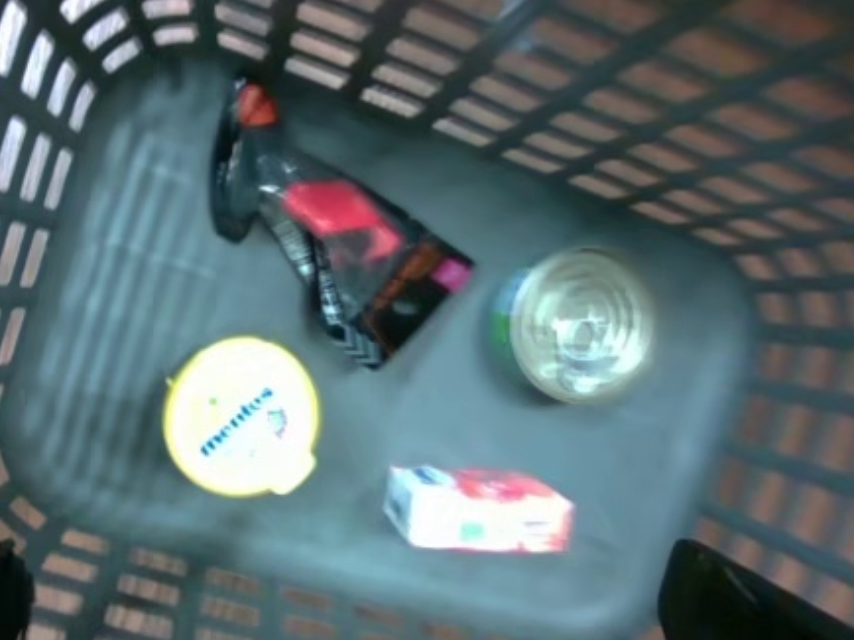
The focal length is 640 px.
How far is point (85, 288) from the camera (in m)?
0.300
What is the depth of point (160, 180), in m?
0.300
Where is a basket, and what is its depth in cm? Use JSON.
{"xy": [815, 174], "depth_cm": 23.7}
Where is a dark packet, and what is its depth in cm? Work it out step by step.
Location: (343, 243)
Opposite edges: (214, 142), (424, 320)
Span in the image = √((424 − 214)² + (320 − 142)²) = 275 px
Actual span ≈ 12.6 cm
Distance from the camera = focal length × actual span ÷ span in the image = 640 × 12.6 ÷ 275 = 29.3 cm
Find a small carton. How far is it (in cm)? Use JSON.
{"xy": [481, 509], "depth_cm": 28.4}
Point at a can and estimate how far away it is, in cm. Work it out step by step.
Location: (579, 325)
Opposite edges: (524, 270), (632, 379)
Span in the image = √((632 − 524)² + (379 − 270)²) = 153 px
Actual span ≈ 7.7 cm
Distance from the camera = focal length × actual span ÷ span in the image = 640 × 7.7 ÷ 153 = 32.2 cm
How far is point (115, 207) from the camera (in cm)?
29.8
